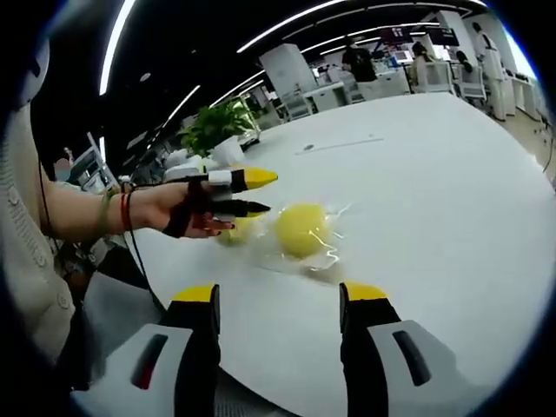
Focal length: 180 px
1. If the yellow silicone ball at pixel x=301, y=230 were nudged slightly to the left in the image, would the gap between it and the potted plant at pixel x=213, y=134 in the photo shrink?
yes
2. In a nearest-first ordering of the yellow silicone ball at pixel x=301, y=230 and the potted plant at pixel x=213, y=134 by distance from the camera, would placing the potted plant at pixel x=213, y=134 first be wrong or correct?
wrong
3. If you rotated this photo by 180 degrees, would the yellow silicone ball at pixel x=301, y=230 be the lower of the two, compared with the potted plant at pixel x=213, y=134?
no
4. Suppose something hits the yellow silicone ball at pixel x=301, y=230 on the side next to the potted plant at pixel x=213, y=134. Does the yellow silicone ball at pixel x=301, y=230 move left or right in the image?
right
5. Suppose the yellow silicone ball at pixel x=301, y=230 and the potted plant at pixel x=213, y=134 were aligned directly in front of the lens, one behind the other. Which would be hidden, the yellow silicone ball at pixel x=301, y=230 or the potted plant at pixel x=213, y=134?
the potted plant
6. If your eyes travel up the frame, which of the yellow silicone ball at pixel x=301, y=230 or the potted plant at pixel x=213, y=134 is the final one they meet?
the potted plant
